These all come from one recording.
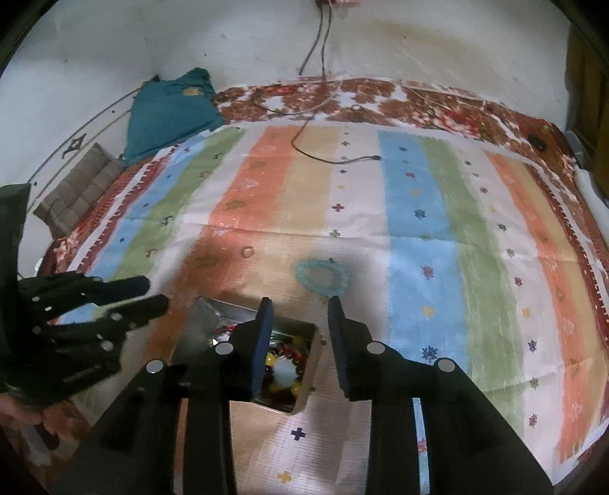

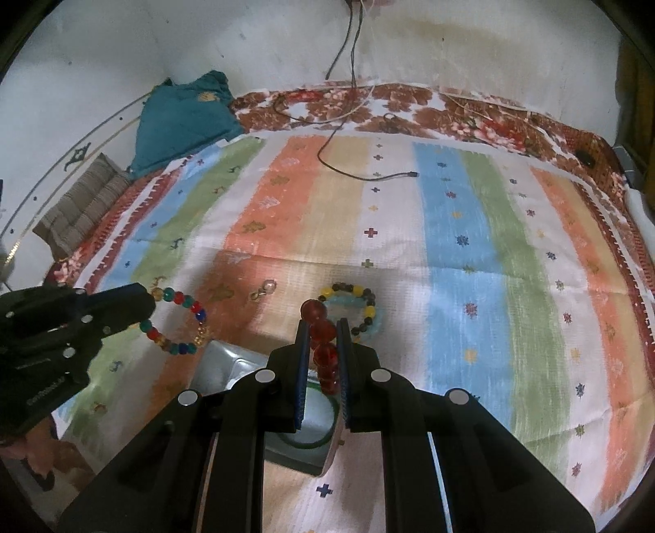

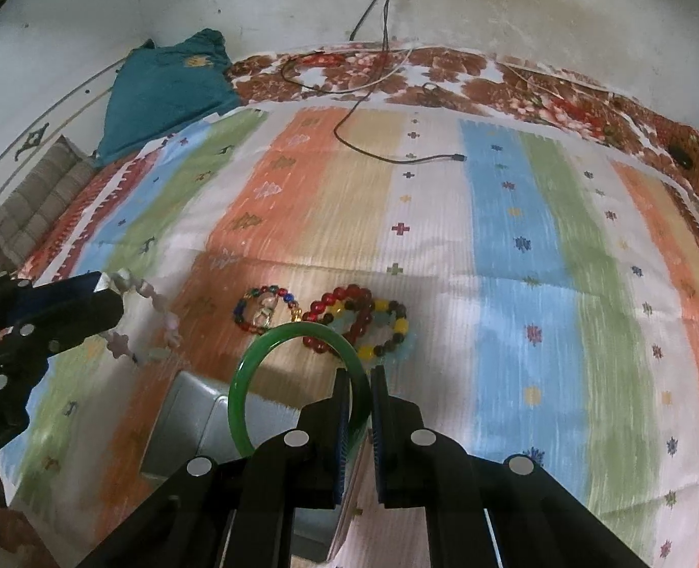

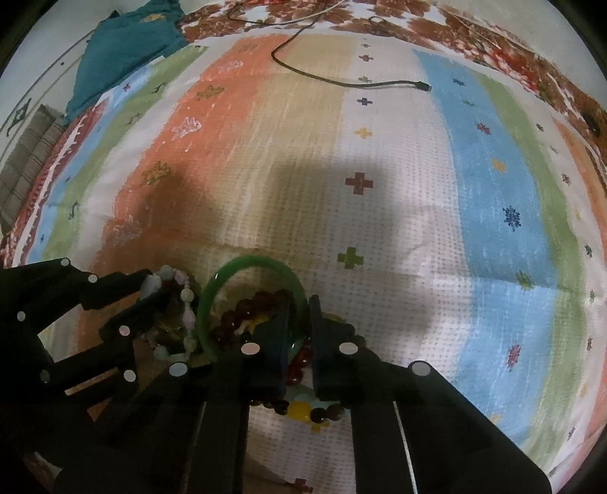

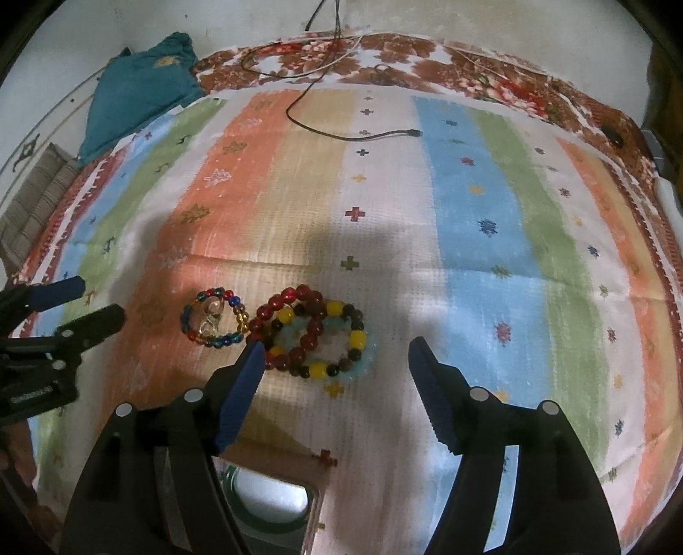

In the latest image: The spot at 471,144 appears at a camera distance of 32.2 centimetres.
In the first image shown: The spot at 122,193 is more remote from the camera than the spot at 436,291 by 25.0 centimetres.
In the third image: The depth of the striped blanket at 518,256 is 30.7 centimetres.
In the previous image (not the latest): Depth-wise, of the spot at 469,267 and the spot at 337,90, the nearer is the spot at 469,267.
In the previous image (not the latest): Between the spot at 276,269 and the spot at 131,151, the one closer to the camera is the spot at 276,269.
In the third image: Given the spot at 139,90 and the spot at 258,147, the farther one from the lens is the spot at 139,90.
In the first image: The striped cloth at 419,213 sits 36.2 centimetres from the camera.
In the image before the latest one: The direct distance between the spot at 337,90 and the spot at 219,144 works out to 13.6 centimetres.
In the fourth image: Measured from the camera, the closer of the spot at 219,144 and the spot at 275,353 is the spot at 275,353.
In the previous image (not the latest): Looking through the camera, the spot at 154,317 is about 12.4 centimetres away.
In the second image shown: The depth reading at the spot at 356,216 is 39.5 centimetres.
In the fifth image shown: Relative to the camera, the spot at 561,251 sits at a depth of 23.0 centimetres.
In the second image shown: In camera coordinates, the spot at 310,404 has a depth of 22.7 centimetres.
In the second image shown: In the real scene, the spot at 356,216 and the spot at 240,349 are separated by 26.9 centimetres, point to point.
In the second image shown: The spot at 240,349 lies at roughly 22.1 centimetres from the camera.
